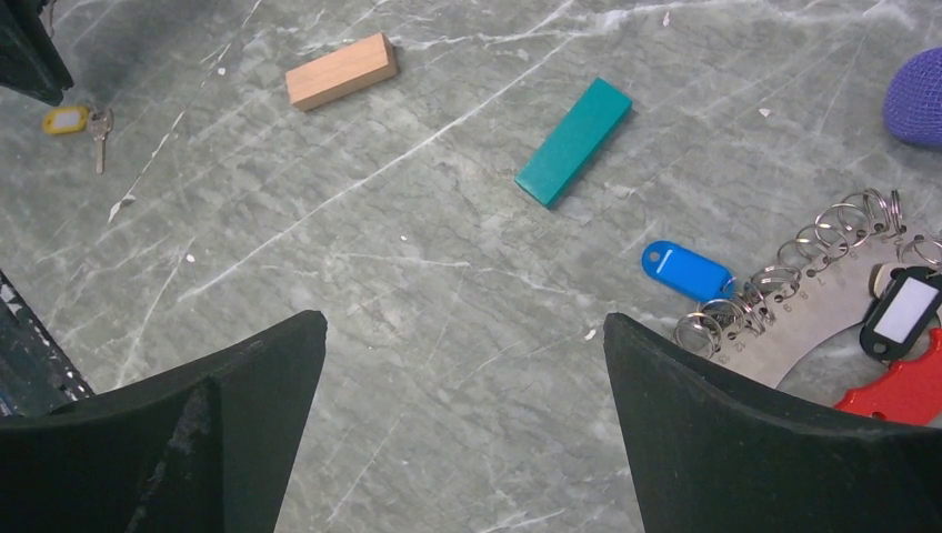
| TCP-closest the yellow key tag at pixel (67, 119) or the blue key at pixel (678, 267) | The blue key |
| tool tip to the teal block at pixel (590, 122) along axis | 15.4 cm |
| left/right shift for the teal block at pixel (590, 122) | Right: 6.8 cm |
